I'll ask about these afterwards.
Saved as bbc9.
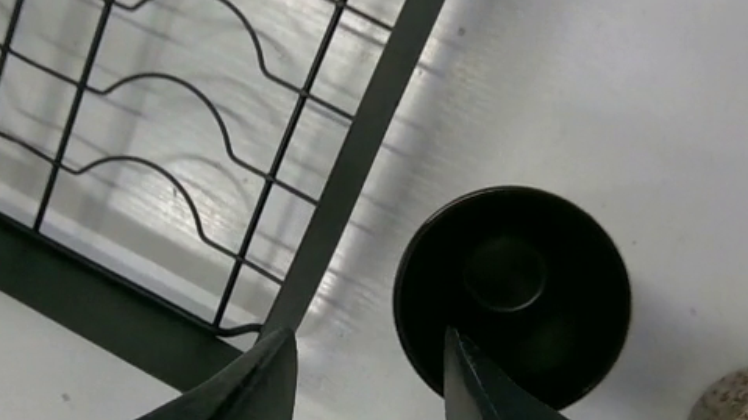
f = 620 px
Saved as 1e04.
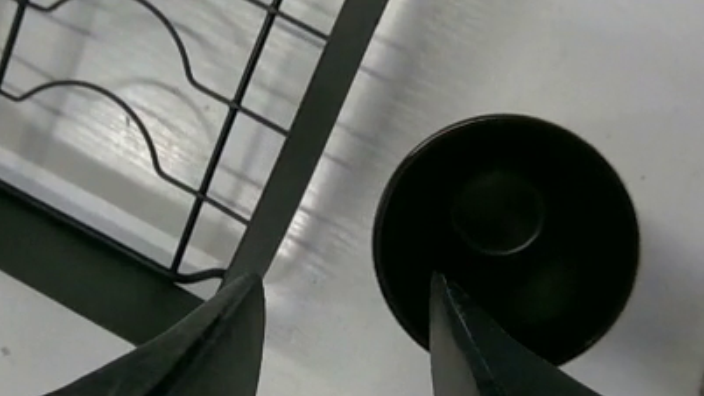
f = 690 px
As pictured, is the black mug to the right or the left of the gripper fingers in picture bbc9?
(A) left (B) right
(B) right

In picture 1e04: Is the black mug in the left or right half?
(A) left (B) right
(B) right

